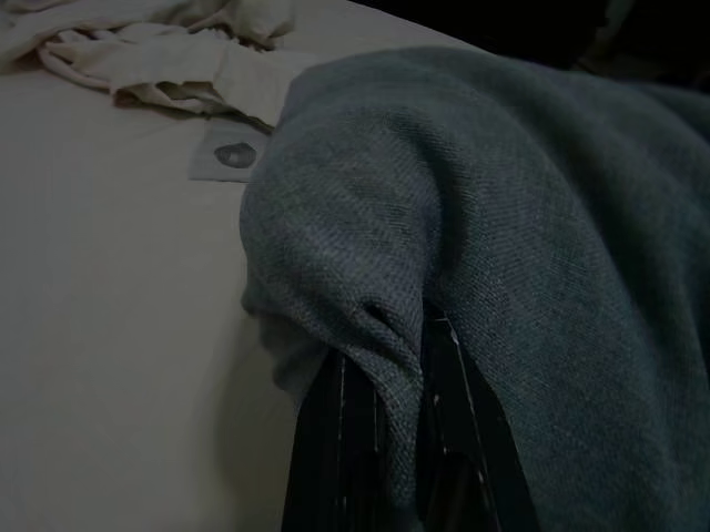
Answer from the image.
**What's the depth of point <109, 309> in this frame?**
approximately 39.4 centimetres

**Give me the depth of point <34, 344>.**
approximately 36.8 centimetres

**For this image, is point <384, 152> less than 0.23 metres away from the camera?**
yes

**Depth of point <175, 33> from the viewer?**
approximately 61.4 centimetres

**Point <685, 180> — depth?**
approximately 12.0 centimetres

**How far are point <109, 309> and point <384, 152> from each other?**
approximately 37.4 centimetres

